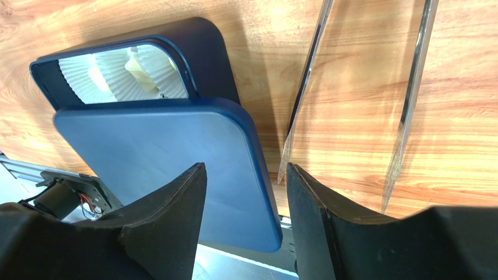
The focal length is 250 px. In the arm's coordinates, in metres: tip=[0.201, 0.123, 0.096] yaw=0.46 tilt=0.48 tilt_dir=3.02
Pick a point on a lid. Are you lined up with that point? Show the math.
Lid: at (164, 163)
Spot straight below the gripper: (260, 143)
Error right in the picture ≈ -0.080 m
Error up in the picture ≈ -0.035 m
Picture right, in the arm's axes = (cos(yaw), sin(yaw)) = (cos(0.46), sin(0.46)) = (0.896, 0.444)
Picture up, in the arm's axes = (-sin(yaw), cos(yaw)) = (-0.444, 0.896)
Move = error right · picture right + error up · picture up = -0.080 · (0.896, 0.444) + (-0.035) · (-0.444, 0.896) = (-0.056, -0.067) m
New position = tip + move = (0.201, 0.123) + (-0.056, -0.067) = (0.145, 0.056) m
Distance to move = √((-0.056)² + (-0.067)²) = 0.087 m
Lined up (within 0.02 m)? 0.087 ≥ 0.02, so no
